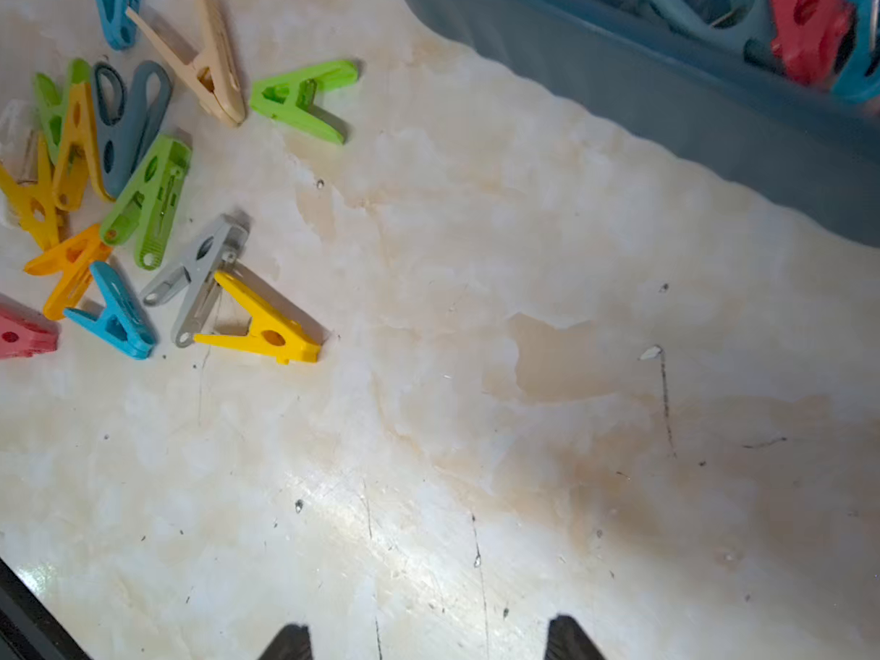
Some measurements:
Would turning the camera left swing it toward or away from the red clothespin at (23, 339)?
toward
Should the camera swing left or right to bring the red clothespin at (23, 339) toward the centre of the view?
left
